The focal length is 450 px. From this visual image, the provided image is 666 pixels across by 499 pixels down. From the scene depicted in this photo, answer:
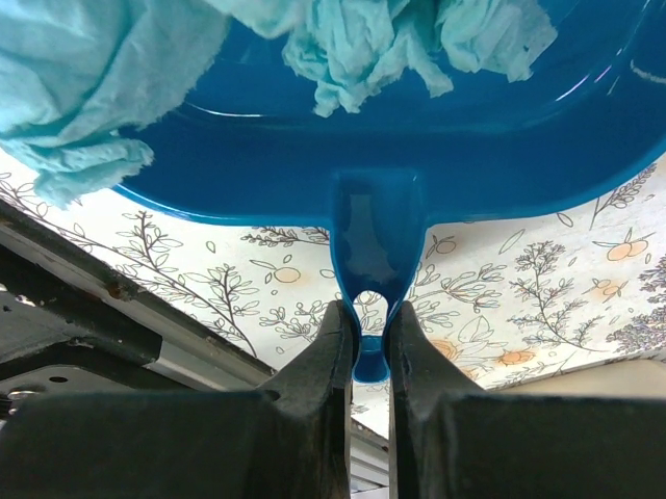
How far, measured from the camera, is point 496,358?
23.0 centimetres

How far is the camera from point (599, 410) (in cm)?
3.1

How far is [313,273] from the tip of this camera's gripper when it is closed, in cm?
2.4

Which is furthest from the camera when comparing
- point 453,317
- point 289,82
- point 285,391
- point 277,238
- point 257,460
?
point 453,317

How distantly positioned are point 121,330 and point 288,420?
169mm

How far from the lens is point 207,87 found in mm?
96

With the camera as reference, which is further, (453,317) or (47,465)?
(453,317)

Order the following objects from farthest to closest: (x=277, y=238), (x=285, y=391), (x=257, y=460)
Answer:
1. (x=277, y=238)
2. (x=285, y=391)
3. (x=257, y=460)

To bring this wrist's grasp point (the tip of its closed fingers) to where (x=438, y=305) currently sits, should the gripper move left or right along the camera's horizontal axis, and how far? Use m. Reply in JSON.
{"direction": "right", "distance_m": 0.030}

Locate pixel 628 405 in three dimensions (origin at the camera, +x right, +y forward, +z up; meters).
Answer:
(0.022, 0.031, -0.012)

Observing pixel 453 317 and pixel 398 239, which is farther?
pixel 453 317

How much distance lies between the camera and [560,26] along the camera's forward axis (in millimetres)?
84

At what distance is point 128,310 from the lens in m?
0.19

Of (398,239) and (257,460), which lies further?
(398,239)

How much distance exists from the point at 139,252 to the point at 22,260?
0.145 feet

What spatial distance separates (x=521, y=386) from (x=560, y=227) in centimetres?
15.8

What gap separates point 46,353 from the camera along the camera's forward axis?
0.18 metres

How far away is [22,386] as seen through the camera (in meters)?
0.19

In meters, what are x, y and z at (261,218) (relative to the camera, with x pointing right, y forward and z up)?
(-0.014, 0.093, 0.006)

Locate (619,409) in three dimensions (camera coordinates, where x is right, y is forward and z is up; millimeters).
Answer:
(21, 31, -12)

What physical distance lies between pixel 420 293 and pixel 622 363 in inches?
6.48

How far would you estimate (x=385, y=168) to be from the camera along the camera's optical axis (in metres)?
0.10

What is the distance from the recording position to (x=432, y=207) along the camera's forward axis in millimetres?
94

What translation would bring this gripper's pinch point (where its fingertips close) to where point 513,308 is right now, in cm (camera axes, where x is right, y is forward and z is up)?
(6.5, 4.0, -0.5)

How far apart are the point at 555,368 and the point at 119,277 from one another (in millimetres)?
230

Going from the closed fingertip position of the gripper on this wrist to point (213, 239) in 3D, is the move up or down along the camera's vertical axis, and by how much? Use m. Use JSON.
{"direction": "up", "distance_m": 0.023}
